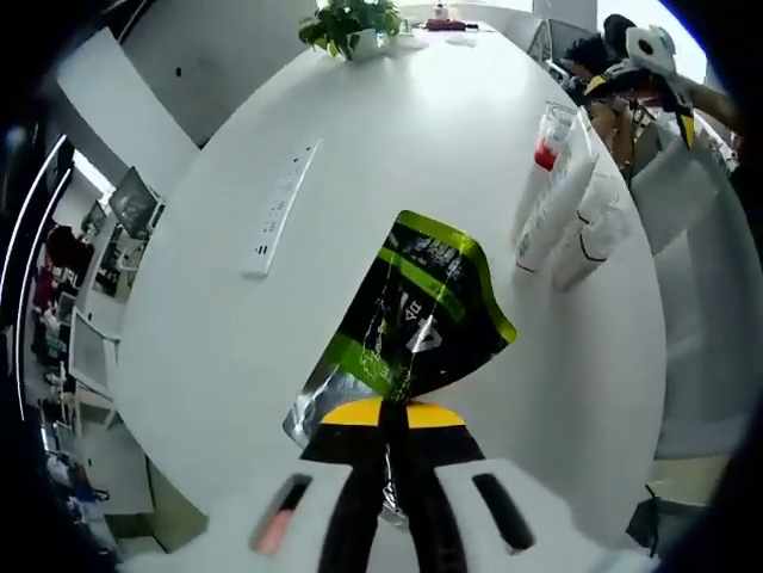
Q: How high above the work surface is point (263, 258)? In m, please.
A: Approx. 0.000 m.
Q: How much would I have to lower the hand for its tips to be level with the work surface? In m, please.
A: Approx. 0.128 m.
